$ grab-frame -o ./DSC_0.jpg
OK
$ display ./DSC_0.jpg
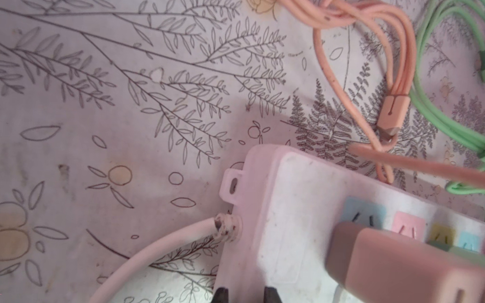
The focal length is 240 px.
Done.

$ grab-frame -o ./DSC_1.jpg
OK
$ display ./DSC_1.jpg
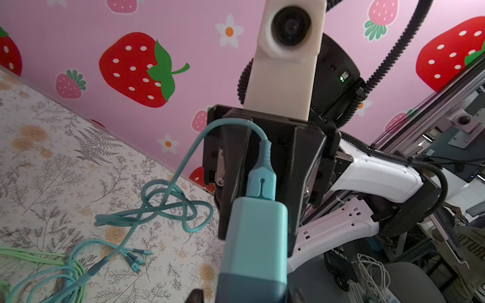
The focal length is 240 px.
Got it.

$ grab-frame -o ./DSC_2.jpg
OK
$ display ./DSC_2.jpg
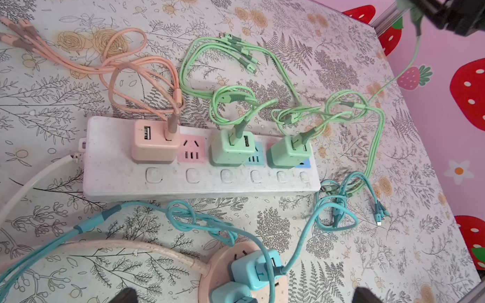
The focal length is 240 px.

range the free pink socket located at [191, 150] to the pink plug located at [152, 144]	7 cm.
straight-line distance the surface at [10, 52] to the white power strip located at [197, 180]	23 cm.
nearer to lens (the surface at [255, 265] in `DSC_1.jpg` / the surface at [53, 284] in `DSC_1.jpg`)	The surface at [255, 265] in `DSC_1.jpg`.
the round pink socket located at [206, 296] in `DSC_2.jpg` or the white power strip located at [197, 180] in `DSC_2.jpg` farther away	The white power strip.
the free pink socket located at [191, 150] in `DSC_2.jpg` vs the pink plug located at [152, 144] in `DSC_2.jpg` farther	The free pink socket.
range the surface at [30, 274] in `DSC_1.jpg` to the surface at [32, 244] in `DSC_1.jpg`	4 cm.
